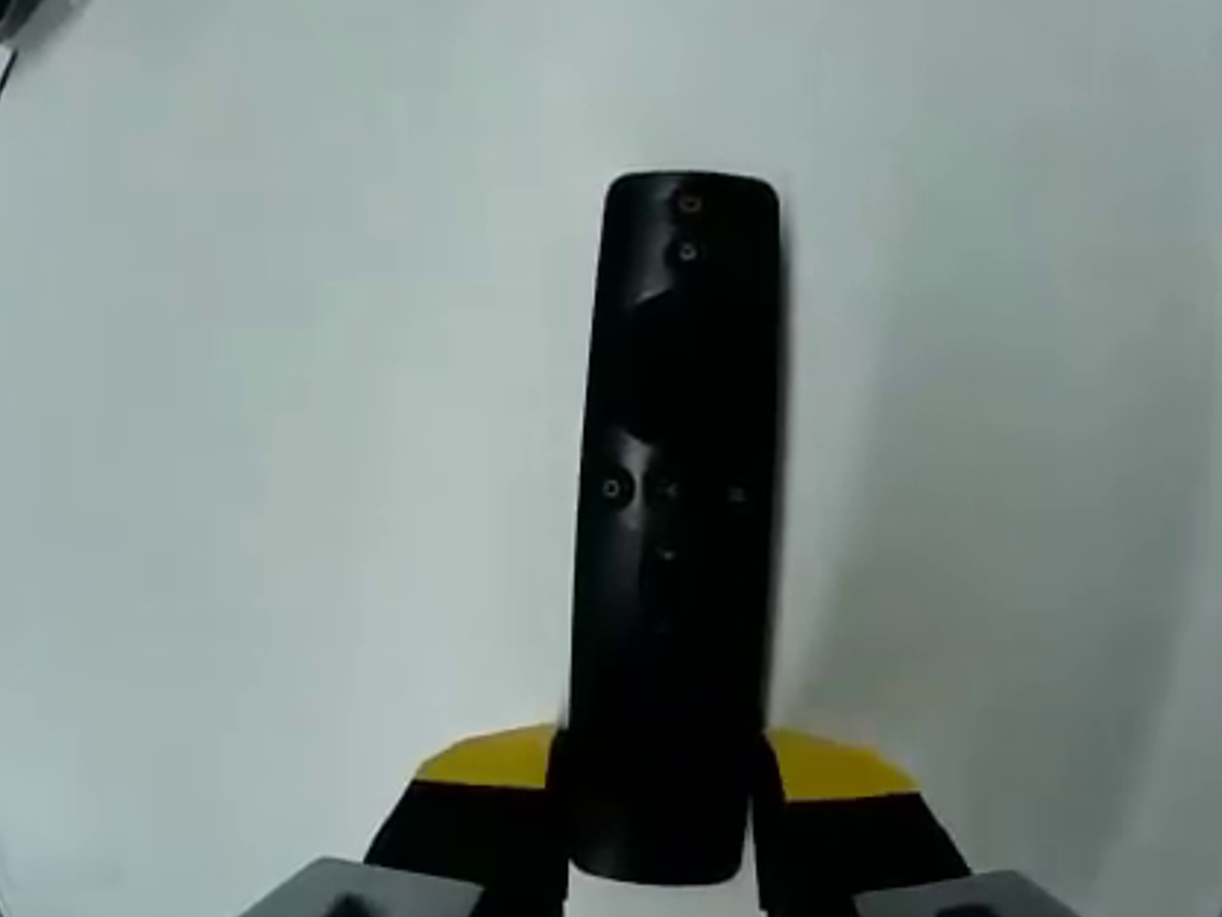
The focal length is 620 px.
Could a parallel gripper set to 2.1 cm close around the long black remote control? Return a boolean.
false
dist the long black remote control at [681, 508] to the white round table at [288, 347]?
around 11.1 cm
